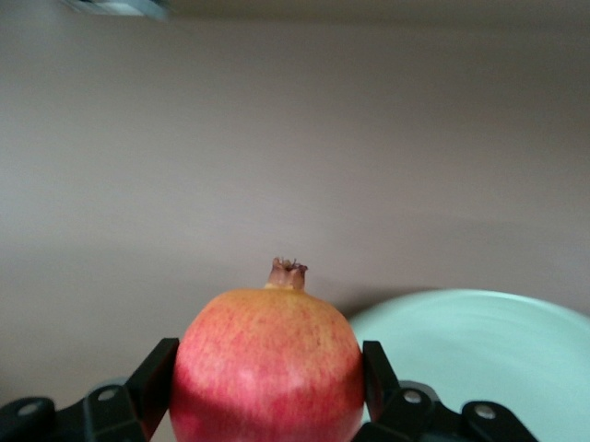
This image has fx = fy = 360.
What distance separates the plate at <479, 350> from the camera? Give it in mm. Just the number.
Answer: 219
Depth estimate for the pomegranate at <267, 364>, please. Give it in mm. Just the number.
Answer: 112
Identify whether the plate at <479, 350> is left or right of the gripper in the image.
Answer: right
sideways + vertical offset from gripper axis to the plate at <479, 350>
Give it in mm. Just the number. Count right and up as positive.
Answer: 124, -26
